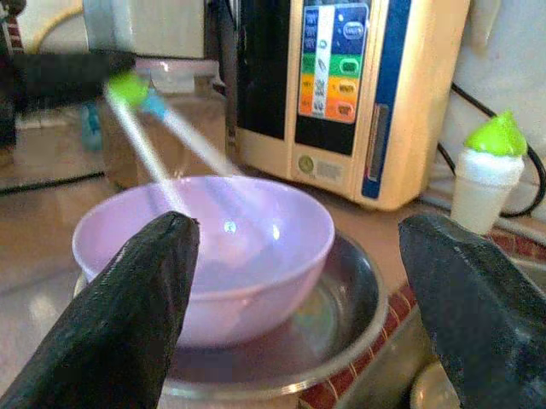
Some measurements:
Is the surface at (531, 138) more in the foreground than the surface at (355, 350)? Reply YES or NO.
=> NO
If you measured straight from the surface at (531, 138) to the surface at (386, 345) with a ruler, what would you get? (in cm) Just the number.
=> 30.0
What depth would a depth sensor at the camera report for the surface at (386, 345)? (in cm) Just the number.
=> 22.0
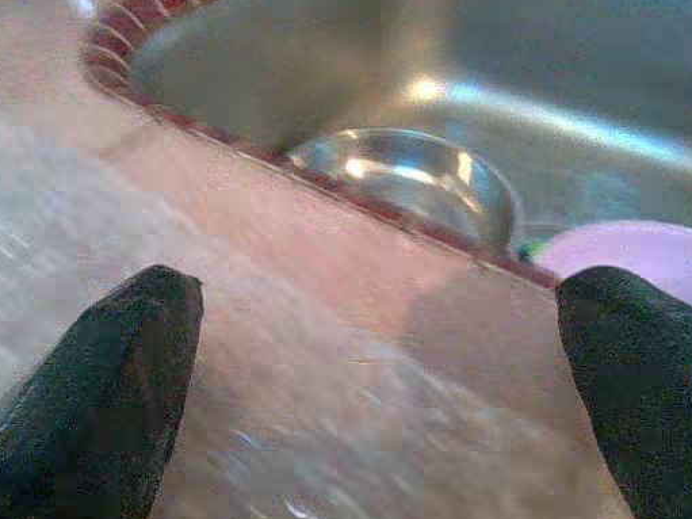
Is the surface at (125, 86) more in the foreground than the surface at (553, 190)? Reply YES or NO.
=> YES
If you measured straight from the surface at (553, 190) to the surface at (125, 86) with a ruler, what would you get? (in cm) Just the number.
=> 29.7
What depth would a depth sensor at the camera report for the surface at (71, 271)? (in cm) Just the number.
=> 12.5
